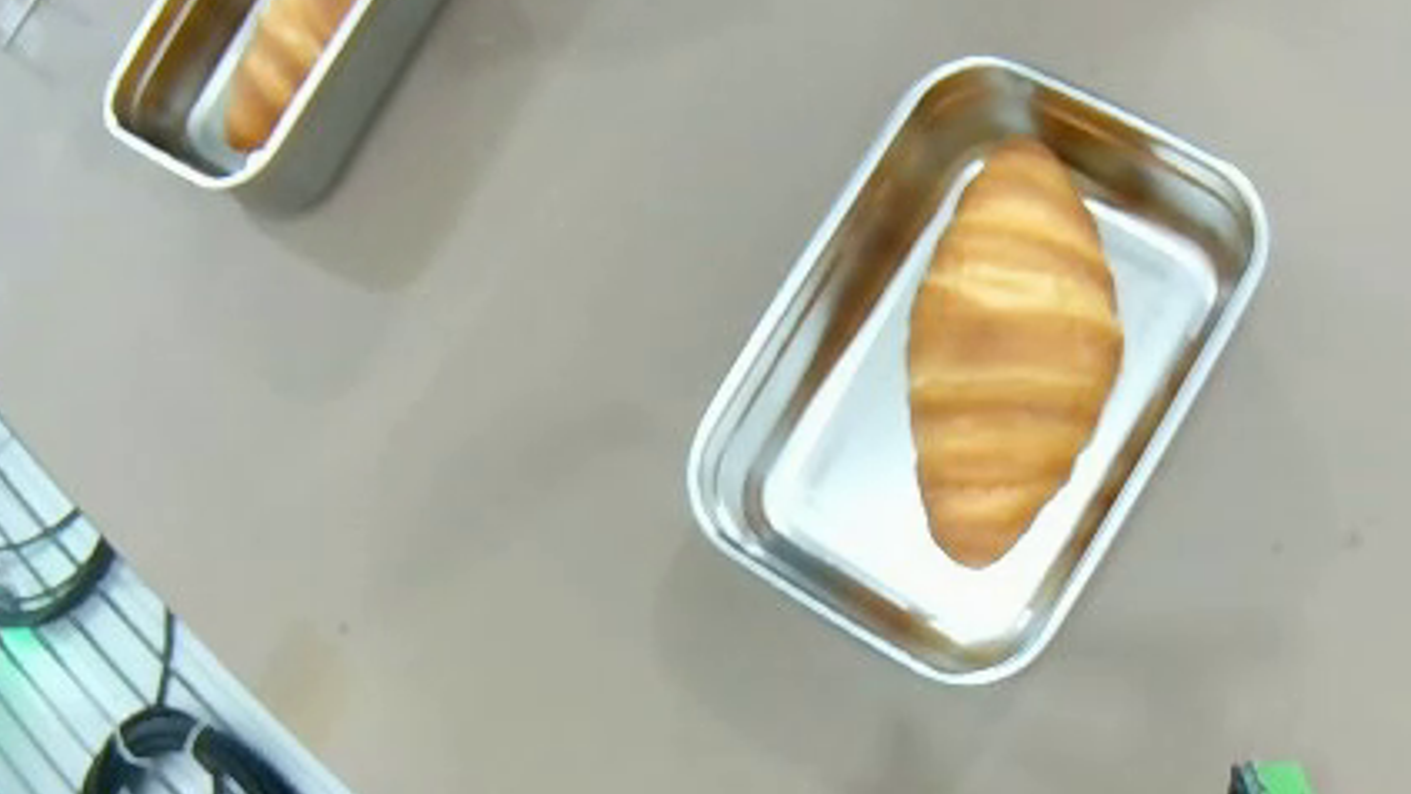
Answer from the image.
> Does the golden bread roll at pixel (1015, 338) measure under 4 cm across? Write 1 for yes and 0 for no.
0
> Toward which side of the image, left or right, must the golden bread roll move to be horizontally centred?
Left
